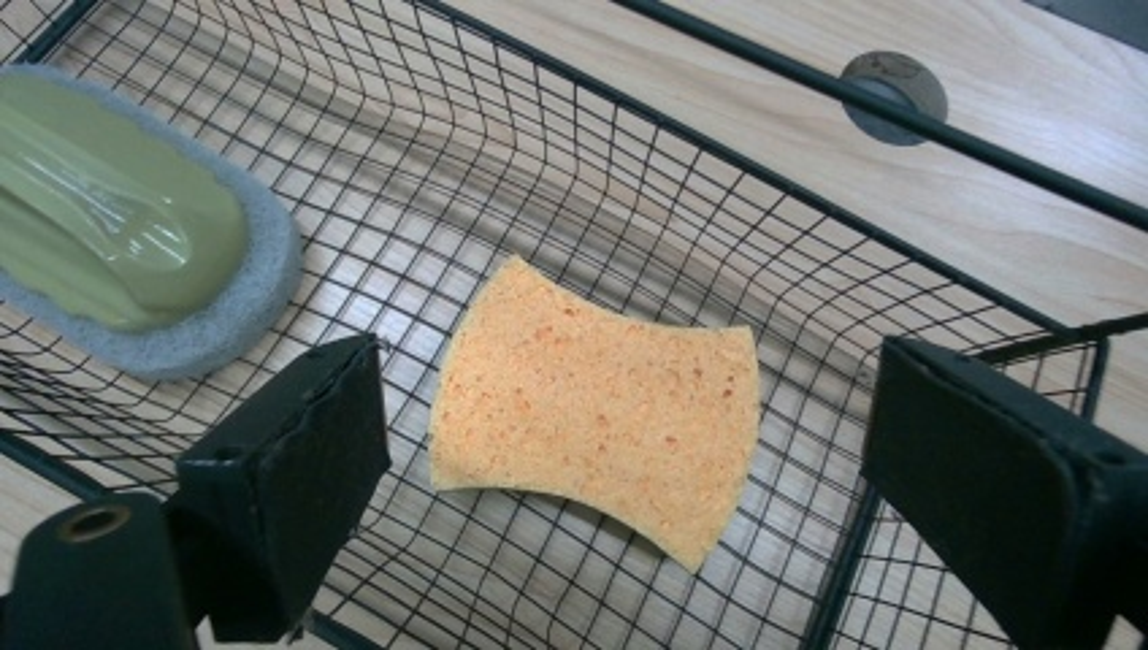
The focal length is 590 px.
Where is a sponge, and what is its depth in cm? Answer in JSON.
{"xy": [605, 407], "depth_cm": 18.2}
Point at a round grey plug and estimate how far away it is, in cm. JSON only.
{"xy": [892, 82], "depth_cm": 26.5}
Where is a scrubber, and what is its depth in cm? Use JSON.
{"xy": [120, 228], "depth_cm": 16.9}
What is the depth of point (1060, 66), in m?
0.27
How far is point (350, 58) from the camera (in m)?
0.24
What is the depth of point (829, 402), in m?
0.22
